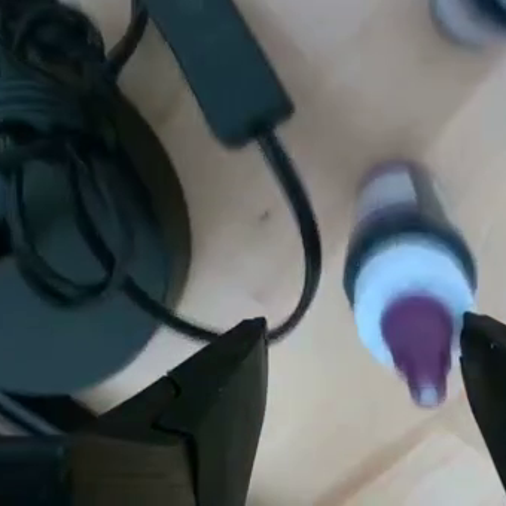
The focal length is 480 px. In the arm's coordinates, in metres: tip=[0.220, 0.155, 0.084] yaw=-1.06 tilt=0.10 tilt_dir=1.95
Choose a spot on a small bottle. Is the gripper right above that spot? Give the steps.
Small bottle: pixel (410, 261)
Going straight down, the gripper lands at: (361, 327)
Error right in the picture ≈ 0.011 m
Error up in the picture ≈ 0.016 m
Picture right, in the arm's axes = (cos(yaw), sin(yaw)) = (cos(-1.06), sin(-1.06)) = (0.489, -0.872)
Picture up, in the arm's axes = (-sin(yaw), cos(yaw)) = (0.872, 0.489)
Move = error right × picture right + error up × picture up = 0.011 × (0.489, -0.872) + 0.016 × (0.872, 0.489) = (0.019, -0.002) m
Target = tip + move = (0.220, 0.155) + (0.019, -0.002) = (0.239, 0.153) m
Length of the move = √(0.019² + (-0.002)²) = 0.019 m
Lined up (within 0.02 m)? 0.019 < 0.02, so yes
